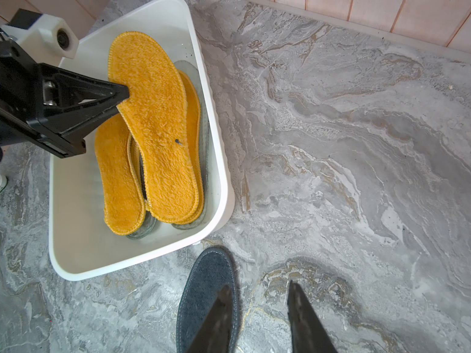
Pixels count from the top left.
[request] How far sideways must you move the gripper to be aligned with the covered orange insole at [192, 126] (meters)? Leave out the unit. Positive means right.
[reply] -0.099
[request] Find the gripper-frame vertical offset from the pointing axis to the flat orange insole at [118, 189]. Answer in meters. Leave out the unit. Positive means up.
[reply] -0.055
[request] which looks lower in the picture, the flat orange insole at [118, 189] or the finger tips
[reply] The finger tips
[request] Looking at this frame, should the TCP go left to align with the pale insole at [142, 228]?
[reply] Yes
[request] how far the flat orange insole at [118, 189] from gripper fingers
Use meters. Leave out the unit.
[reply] 0.291
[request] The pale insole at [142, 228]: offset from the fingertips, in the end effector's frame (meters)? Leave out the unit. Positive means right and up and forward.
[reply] -0.175, -0.103, +0.171
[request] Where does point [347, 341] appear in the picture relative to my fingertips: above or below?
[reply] Below
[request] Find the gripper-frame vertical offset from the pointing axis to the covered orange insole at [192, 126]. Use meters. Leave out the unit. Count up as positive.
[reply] +0.023
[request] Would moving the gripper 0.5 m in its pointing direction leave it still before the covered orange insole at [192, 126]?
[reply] No
